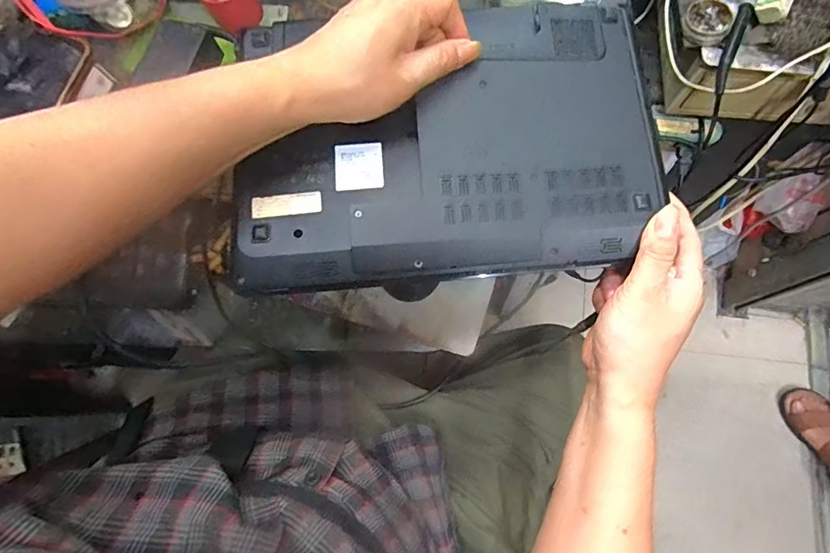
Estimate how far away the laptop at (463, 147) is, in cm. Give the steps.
Endpoints: (233, 179), (658, 141)
Physical size ≈ 33.1 cm
Size in the image = √((658 − 233)² + (179 − 141)²) = 427 px
Focal length ≈ 470 px
Depth = focal length × physical size ÷ size in the image = 470 × 33.1 ÷ 427 = 36.4 cm
